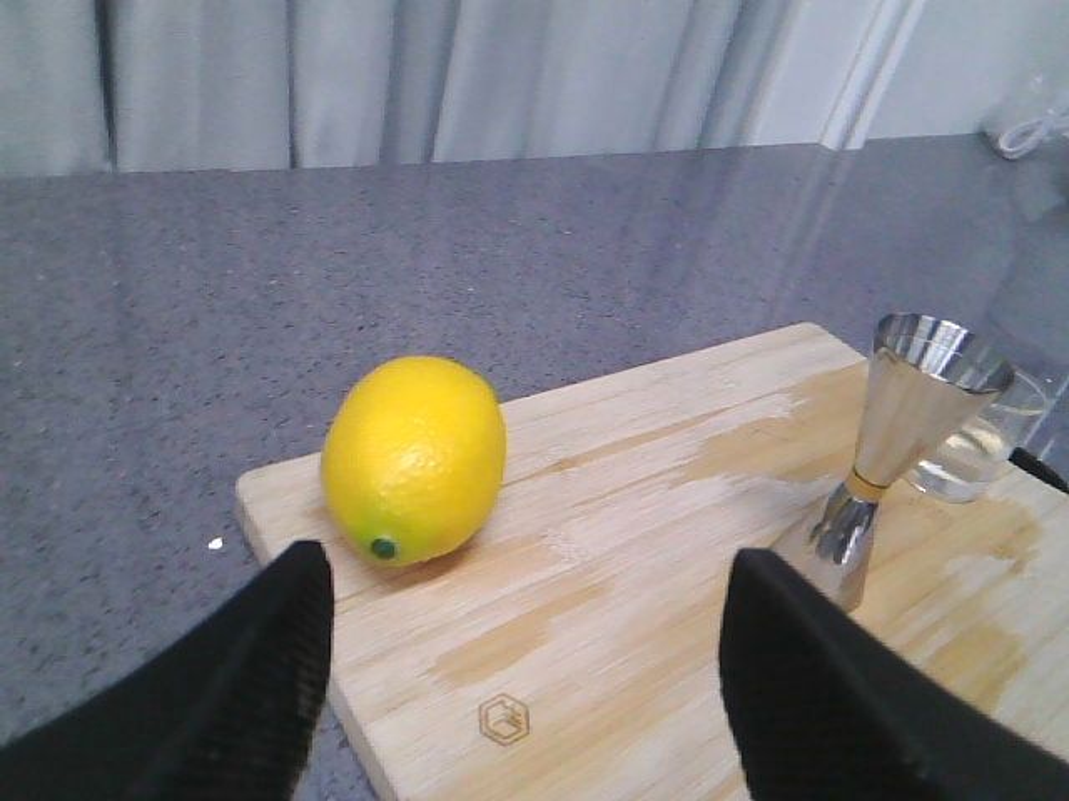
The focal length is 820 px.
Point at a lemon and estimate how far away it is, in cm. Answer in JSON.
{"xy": [413, 449], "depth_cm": 27.6}
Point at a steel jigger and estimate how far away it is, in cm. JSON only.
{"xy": [937, 374], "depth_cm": 29.8}
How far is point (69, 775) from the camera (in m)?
0.06
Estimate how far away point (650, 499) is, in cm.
36.5
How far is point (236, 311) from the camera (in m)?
0.45
